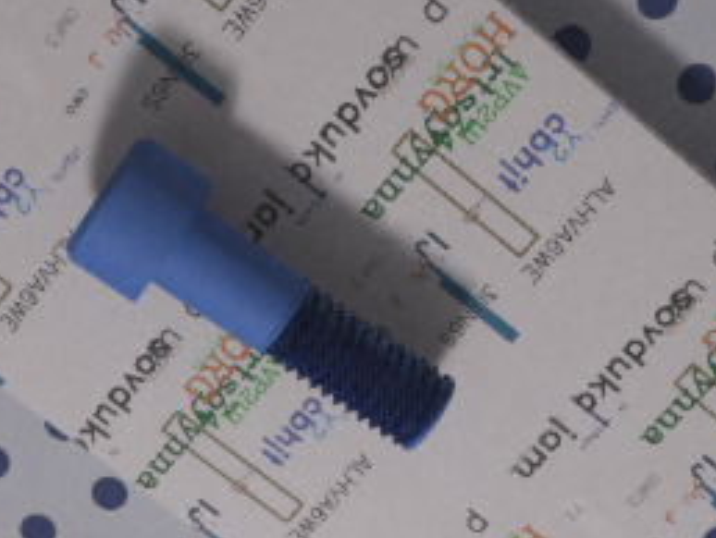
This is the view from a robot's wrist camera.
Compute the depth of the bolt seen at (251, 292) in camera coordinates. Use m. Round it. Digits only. 0.32
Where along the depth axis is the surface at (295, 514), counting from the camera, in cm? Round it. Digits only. 36
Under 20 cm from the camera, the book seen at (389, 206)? No
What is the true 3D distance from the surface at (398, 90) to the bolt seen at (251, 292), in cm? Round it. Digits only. 6
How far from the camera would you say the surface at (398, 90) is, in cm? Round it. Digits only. 33
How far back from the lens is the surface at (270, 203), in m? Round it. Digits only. 0.34
